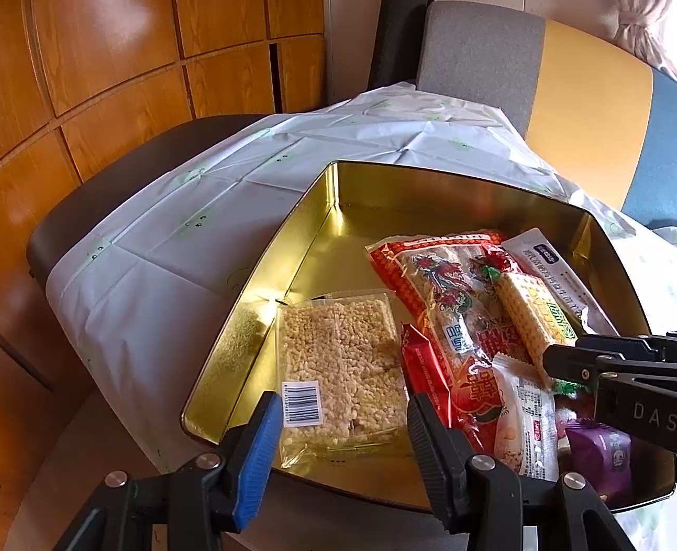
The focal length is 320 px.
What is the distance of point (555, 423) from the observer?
0.141 m

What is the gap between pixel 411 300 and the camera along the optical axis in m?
0.232

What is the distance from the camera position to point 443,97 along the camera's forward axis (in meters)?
0.757

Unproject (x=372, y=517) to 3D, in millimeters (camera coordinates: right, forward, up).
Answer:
(18, 136, -128)

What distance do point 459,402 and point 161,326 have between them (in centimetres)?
22.8

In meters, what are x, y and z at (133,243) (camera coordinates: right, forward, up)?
(-0.238, 0.320, 0.044)

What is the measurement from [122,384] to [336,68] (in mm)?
1455

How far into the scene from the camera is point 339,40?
1137 mm

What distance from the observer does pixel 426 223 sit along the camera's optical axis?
0.310 metres

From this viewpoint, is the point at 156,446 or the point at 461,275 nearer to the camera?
the point at 156,446

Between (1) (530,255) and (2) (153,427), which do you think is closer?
(2) (153,427)

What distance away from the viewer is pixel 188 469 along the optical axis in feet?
0.214

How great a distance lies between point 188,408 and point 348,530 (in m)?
0.106

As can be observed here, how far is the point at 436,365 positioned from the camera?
0.163 meters

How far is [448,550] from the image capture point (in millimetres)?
116

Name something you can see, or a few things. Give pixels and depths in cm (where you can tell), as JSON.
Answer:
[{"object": "clear rice-crisp pack", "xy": [335, 357]}, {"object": "yellow-and-green cracker pack", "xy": [529, 315], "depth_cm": 17.6}, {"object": "chair", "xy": [482, 53], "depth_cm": 73.4}, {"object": "gold tin", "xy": [450, 178], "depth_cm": 28.7}]

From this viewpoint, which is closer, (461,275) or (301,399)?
(301,399)

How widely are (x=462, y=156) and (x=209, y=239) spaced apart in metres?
0.366
